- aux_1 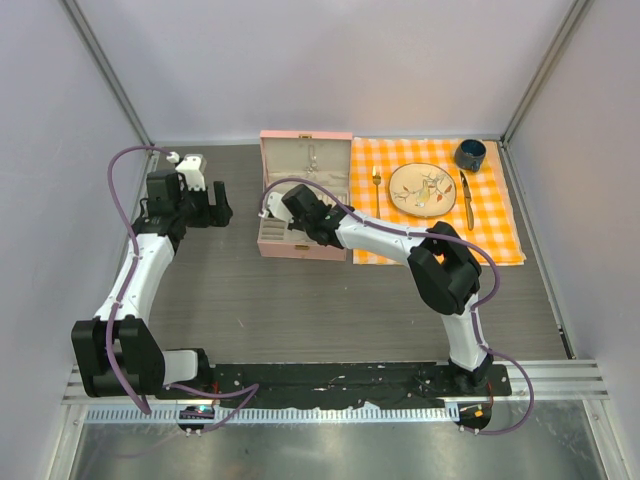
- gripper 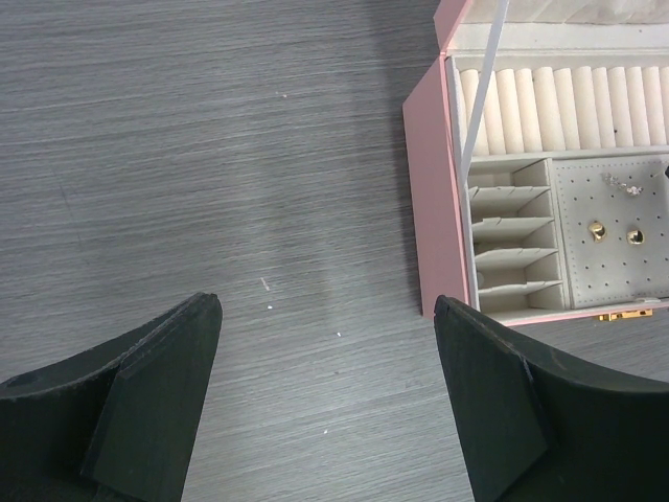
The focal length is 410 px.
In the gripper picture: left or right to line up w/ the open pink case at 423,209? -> right
